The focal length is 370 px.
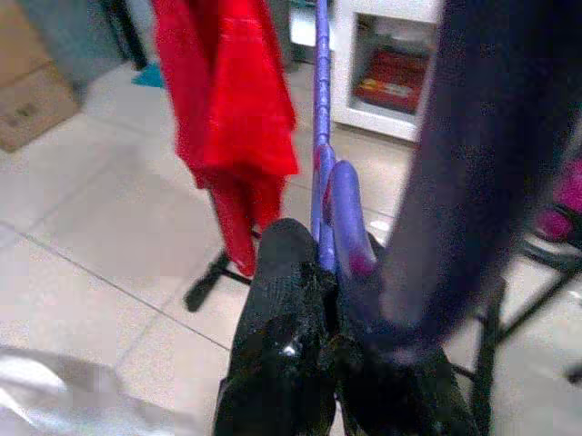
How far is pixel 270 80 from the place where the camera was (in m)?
0.356

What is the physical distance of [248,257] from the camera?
2.246 ft

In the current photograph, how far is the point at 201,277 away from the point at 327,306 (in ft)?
2.969

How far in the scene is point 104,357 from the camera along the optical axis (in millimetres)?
811

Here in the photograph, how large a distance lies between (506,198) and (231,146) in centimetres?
35.6

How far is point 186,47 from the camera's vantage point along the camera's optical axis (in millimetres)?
371

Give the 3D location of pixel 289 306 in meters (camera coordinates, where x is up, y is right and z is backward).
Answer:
(-0.017, 0.000, -0.067)

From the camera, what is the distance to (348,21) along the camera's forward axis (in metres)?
1.001

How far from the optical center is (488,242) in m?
0.062

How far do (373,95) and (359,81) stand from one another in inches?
2.61

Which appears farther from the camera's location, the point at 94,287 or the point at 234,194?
the point at 94,287

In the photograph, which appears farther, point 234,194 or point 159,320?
point 159,320

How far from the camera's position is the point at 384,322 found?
0.209 ft

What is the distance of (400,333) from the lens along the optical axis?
62 mm

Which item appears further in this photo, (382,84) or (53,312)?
(382,84)

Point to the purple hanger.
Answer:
[321,136]

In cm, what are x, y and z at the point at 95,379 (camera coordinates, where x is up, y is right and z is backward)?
(-35.4, -41.6, -78.3)

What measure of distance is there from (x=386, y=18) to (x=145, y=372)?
1044 millimetres
